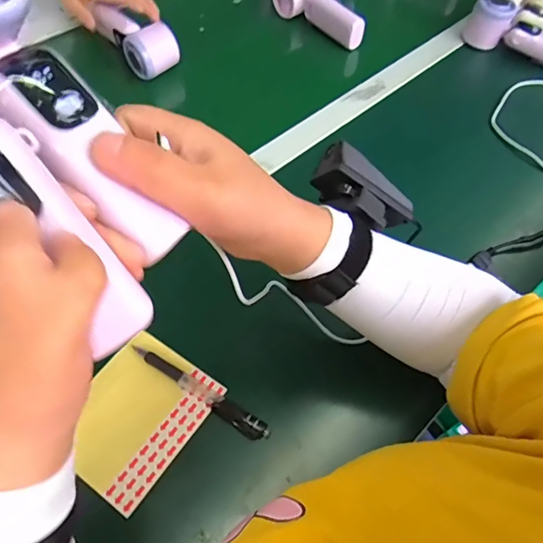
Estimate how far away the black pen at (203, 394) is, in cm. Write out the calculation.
Edge pixels: (133, 347), (266, 436)
Actual span across the line of sight ≈ 13.6 cm
Apparent span = √((266 − 133)² + (436 − 347)²) = 160 px
Focal length ≈ 440 px
Distance = focal length × actual span / apparent span = 440 × 13.6 / 160 = 37.4 cm
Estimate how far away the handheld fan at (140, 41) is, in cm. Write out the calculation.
Edge pixels: (98, 3), (159, 75)
Actual span across the line of sight ≈ 13.3 cm
Apparent span = √((159 − 98)² + (75 − 3)²) = 94 px
Distance = focal length × actual span / apparent span = 440 × 13.3 / 94 = 62.3 cm
